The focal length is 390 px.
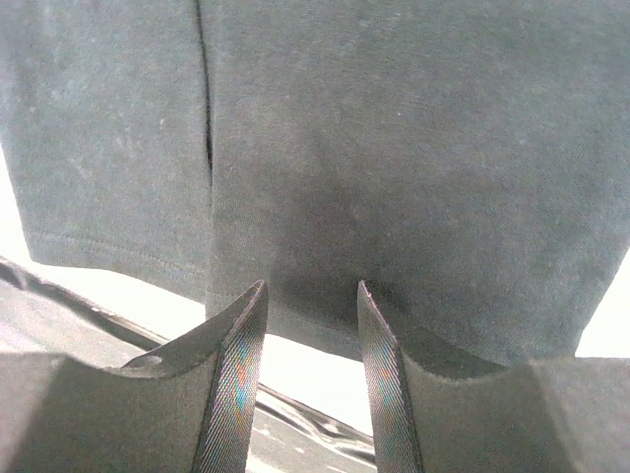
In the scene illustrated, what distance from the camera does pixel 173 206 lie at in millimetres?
168

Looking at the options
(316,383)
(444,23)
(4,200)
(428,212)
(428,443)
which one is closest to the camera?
(428,443)

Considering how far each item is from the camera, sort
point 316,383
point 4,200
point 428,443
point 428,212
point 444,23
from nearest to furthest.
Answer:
point 428,443 < point 444,23 < point 428,212 < point 316,383 < point 4,200

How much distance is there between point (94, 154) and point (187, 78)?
6.6cm

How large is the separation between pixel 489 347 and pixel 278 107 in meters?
0.117

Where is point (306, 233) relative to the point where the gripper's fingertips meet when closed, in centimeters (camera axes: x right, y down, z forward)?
(-0.2, -2.2, 0.1)

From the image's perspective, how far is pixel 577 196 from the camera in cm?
11.4

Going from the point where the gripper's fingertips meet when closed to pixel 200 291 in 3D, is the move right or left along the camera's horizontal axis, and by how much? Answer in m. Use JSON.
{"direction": "left", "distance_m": 0.053}

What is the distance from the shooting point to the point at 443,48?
11.1cm

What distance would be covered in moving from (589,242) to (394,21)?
8.9 cm

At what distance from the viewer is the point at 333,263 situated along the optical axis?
15.3 centimetres

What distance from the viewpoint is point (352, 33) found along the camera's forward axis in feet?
0.386

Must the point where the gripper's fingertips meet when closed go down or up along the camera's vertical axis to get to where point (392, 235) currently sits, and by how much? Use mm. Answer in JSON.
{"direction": "up", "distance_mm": 21}

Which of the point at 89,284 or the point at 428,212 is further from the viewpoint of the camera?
the point at 89,284

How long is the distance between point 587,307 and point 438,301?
4.8 cm

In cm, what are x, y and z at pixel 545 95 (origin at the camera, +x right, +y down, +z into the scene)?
(6.4, -4.1, 10.6)

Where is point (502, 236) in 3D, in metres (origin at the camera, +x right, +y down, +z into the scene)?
(0.062, -0.002, 0.128)

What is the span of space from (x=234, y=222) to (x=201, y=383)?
9.8cm

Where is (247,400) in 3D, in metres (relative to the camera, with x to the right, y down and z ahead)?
(-0.019, 0.044, 0.106)

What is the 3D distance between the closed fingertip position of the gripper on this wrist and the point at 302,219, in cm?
2.8

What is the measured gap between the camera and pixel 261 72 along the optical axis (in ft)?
0.433

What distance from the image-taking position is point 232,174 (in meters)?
0.149

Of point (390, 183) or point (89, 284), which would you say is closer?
point (390, 183)

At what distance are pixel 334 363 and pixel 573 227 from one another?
0.359 feet

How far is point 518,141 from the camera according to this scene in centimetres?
11.5

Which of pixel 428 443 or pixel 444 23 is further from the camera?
pixel 444 23

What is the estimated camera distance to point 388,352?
0.086 m
